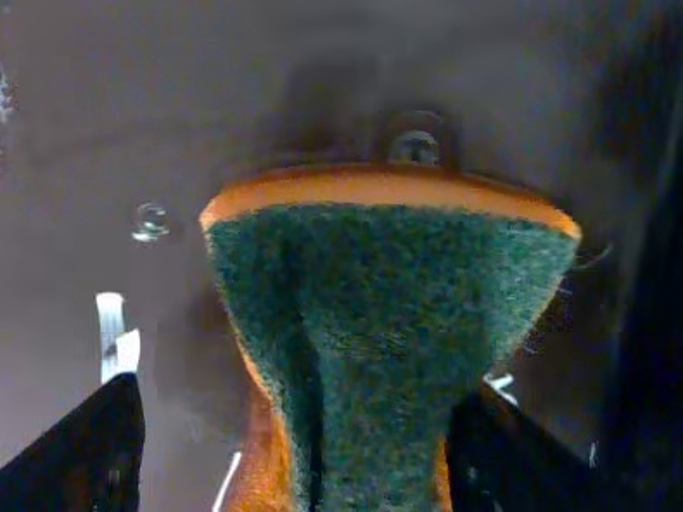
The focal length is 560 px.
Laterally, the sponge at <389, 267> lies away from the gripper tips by 1.4 cm right.
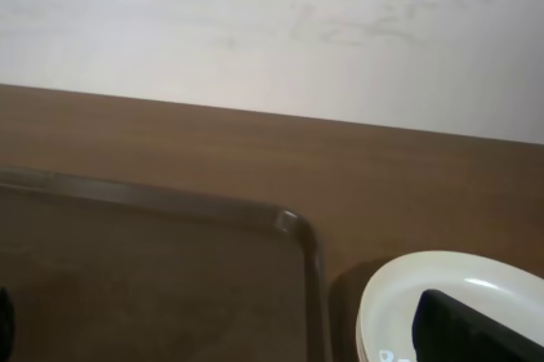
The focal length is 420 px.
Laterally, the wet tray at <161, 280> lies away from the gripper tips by 4.0 cm left.
